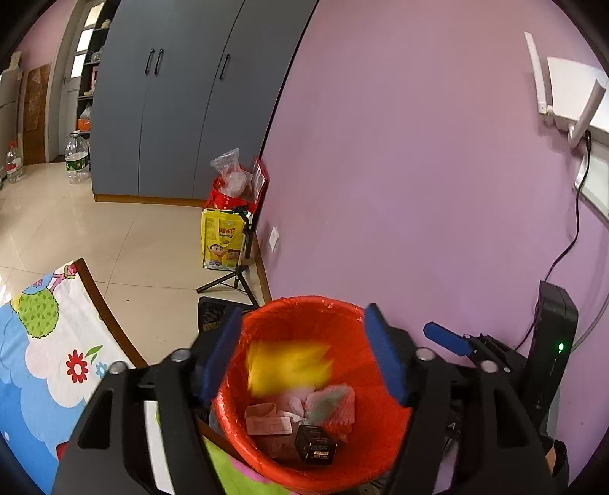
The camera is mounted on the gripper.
Query: what depth is the yellow bag near (220, 239) at
Answer in a sentence.
Result: Relative to the camera, the yellow bag near (220, 239) sits at a depth of 103.5 centimeters.
Query: How far does the tripod near (238, 274) lie from the point of view of this shot? Answer in a sentence.
Result: The distance from the camera to the tripod near (238, 274) is 101.7 centimeters.
Query: Depth reading at the purple wall near (418, 190)? Answer in a sentence.
Result: From where the picture was taken, the purple wall near (418, 190) is about 35.5 centimeters away.
Query: camera to point (361, 434) distance pls
Answer in a sentence.
Result: The range from the camera to point (361, 434) is 28.5 centimeters.
Query: In terms of distance to the camera, which is greater: the black box near (315, 446) or point (318, 102)? Answer in a sentence.
Result: Of the black box near (315, 446) and point (318, 102), the more distant from the viewpoint is point (318, 102).
Query: Distance from the tripod near (238, 274) to the black box near (315, 446)? Answer in a sentence.
Result: Taking depth into account, the black box near (315, 446) and the tripod near (238, 274) are 86.0 centimeters apart.
Query: Which is the more distant of point (475, 176) and point (379, 123)? Answer in a sentence.
Result: From the camera's viewpoint, the farther of point (475, 176) and point (379, 123) is point (379, 123).
Query: Which is closer: point (458, 100), point (502, 265)? Answer in a sentence.
Result: Between point (458, 100) and point (502, 265), the one more in the foreground is point (502, 265).
